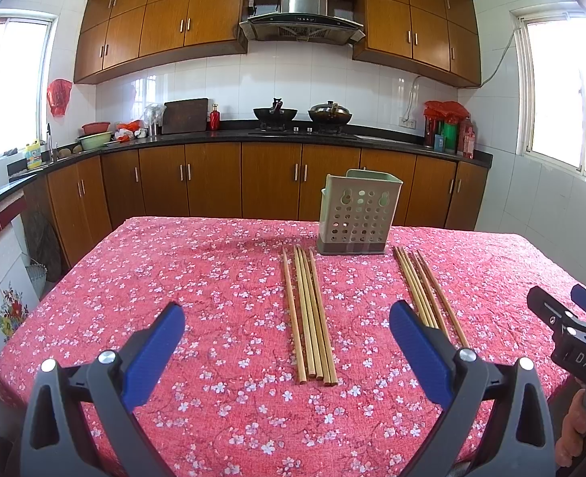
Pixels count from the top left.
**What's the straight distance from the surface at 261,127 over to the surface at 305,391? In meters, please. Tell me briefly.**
distance from the surface at 261,127 to the surface at 305,391 is roughly 1.81 metres

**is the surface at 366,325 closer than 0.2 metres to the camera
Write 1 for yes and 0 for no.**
0

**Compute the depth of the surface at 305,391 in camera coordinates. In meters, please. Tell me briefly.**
From where the picture was taken, the surface at 305,391 is about 0.20 metres away.

